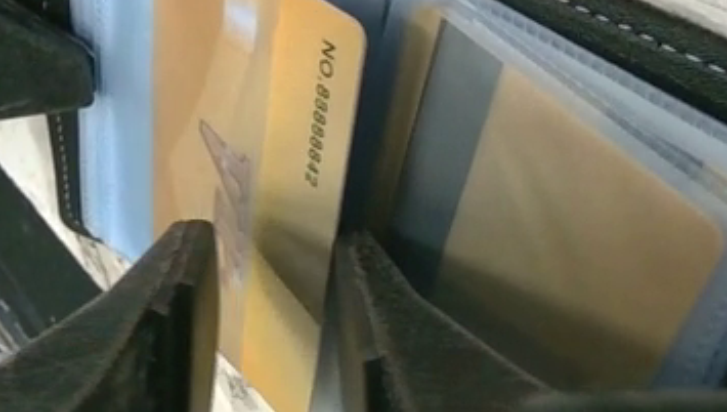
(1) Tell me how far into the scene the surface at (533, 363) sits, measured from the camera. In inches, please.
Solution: ~5.0in
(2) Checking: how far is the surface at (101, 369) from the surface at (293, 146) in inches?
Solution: ~2.3in
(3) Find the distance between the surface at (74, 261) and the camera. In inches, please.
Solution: ~9.9in
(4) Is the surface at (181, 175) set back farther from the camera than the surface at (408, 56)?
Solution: Yes
